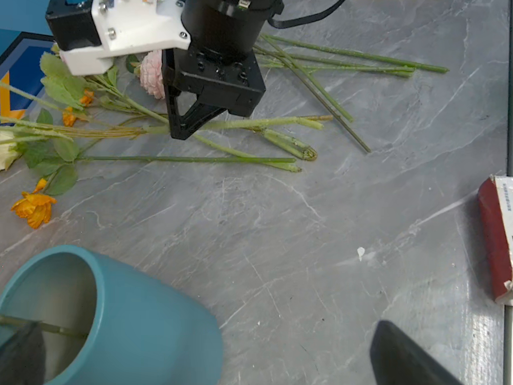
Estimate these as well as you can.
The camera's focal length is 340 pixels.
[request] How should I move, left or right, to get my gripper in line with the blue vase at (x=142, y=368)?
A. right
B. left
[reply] B.
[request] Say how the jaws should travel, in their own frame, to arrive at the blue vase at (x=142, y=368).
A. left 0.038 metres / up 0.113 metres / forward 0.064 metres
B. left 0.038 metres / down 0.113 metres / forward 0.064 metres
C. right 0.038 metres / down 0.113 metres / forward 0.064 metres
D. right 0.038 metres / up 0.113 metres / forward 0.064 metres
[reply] B.
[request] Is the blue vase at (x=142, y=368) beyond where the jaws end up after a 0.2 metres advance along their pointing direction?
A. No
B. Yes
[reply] A.
